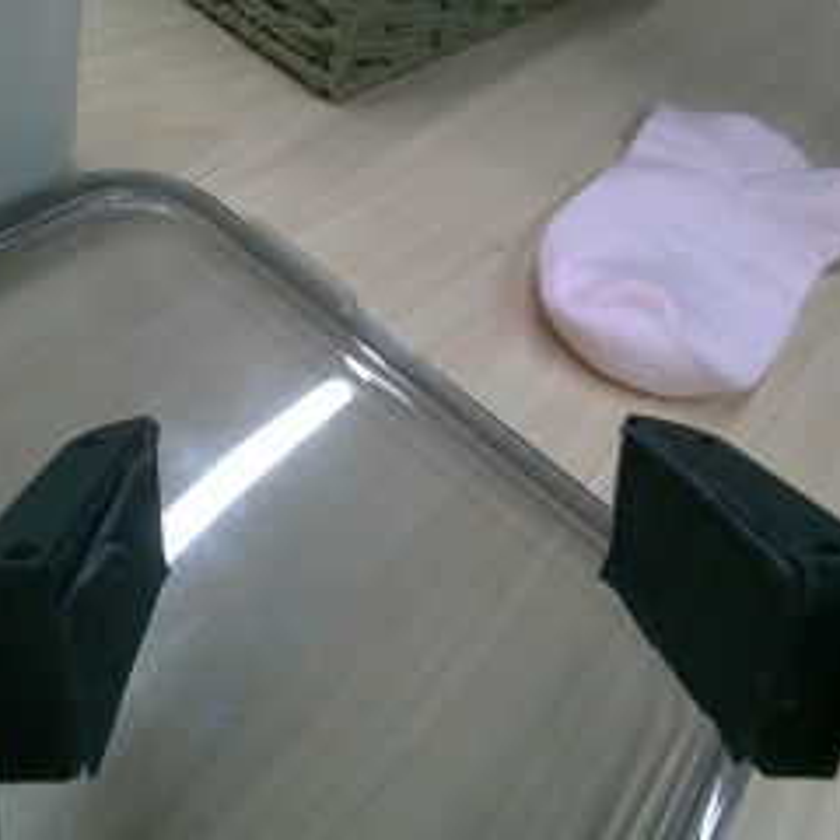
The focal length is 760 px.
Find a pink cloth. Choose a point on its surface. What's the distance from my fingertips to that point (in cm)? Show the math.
Where the fingertips would meet: at (381, 470), depth ≈ 11.4 cm
Pink cloth: at (694, 243), depth ≈ 25.8 cm
Ahead = object depth - fingertip depth = 25.8 - 11.4 = 14.4 cm
Right of the fingertips ≈ 12.0 cm
Down from the fingertips ≈ -6.8 cm
Distance = sqrt(ahead^2 + right^2 + down^2) = sqrt(14.4^2 + 12.0^2 + (-6.8)^2) = 19.9 cm
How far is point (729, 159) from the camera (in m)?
0.289
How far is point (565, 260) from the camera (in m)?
0.226
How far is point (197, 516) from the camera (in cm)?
15.8
